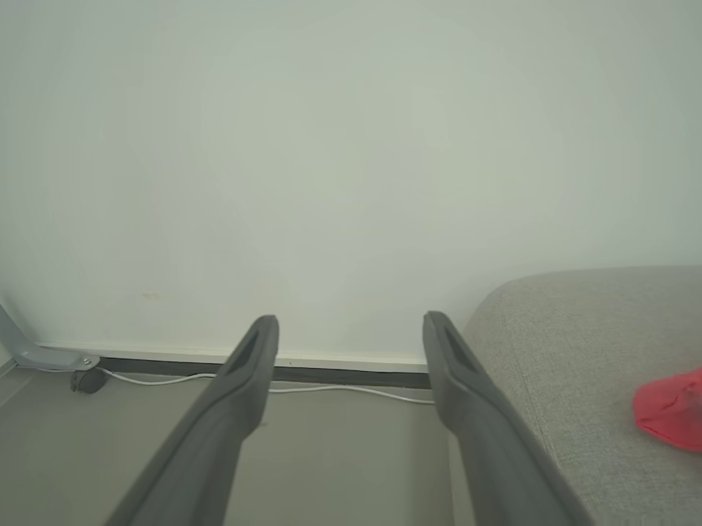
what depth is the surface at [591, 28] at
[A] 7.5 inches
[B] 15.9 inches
[B]
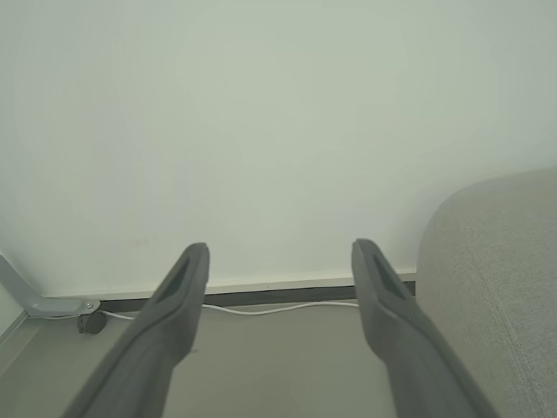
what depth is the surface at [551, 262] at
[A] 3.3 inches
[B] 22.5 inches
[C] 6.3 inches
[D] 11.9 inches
[D]
